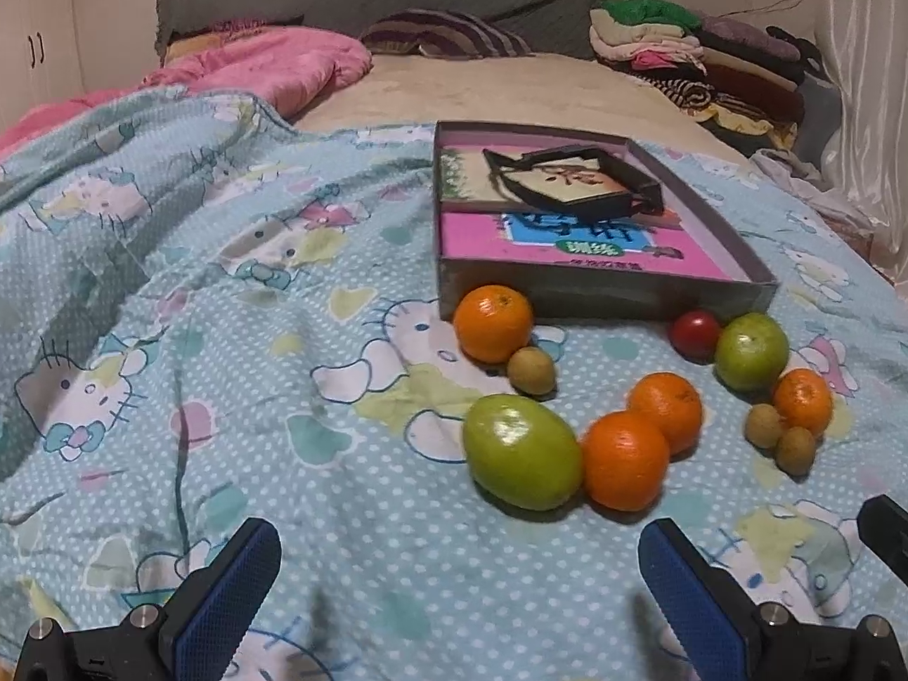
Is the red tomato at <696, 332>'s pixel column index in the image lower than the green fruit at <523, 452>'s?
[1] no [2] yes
[1]
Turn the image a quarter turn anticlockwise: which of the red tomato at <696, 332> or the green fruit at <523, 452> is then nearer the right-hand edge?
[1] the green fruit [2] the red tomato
[1]
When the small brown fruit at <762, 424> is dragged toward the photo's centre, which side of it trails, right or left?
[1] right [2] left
[1]
